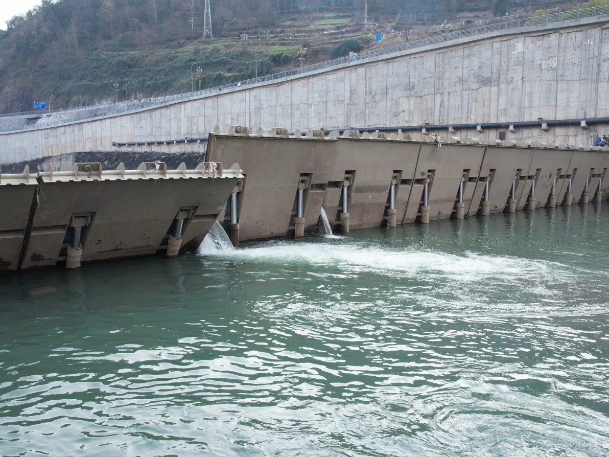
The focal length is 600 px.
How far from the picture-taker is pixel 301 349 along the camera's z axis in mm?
8225

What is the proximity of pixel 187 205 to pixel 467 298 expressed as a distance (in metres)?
7.09

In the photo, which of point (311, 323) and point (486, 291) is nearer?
point (311, 323)

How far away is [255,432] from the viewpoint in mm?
5797

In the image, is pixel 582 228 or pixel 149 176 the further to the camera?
pixel 582 228

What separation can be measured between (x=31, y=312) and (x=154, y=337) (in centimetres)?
279

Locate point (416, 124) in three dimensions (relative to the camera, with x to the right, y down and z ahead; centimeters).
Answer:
(944, -877, 5156)

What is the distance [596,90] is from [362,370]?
133 feet

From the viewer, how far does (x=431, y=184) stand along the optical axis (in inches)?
959

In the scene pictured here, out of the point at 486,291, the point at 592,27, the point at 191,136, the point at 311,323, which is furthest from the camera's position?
the point at 191,136

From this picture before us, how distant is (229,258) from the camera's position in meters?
15.3

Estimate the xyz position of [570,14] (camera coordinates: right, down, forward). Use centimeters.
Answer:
(1921, -1544, 4442)

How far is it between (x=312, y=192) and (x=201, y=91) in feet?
169

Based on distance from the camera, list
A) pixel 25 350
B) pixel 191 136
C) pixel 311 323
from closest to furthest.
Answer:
pixel 25 350 < pixel 311 323 < pixel 191 136

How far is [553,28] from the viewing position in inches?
1718

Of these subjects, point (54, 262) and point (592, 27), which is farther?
point (592, 27)

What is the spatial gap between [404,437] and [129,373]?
3441 millimetres

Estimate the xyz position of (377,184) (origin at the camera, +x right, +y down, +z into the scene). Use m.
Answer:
(2.61, -1.58, 21.64)

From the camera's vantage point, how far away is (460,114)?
1937 inches

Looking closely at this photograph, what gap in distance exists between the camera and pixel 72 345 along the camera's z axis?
8303 millimetres

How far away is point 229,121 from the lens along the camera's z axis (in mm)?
65762

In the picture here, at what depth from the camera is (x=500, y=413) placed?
20.6 ft

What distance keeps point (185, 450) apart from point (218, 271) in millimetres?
8340
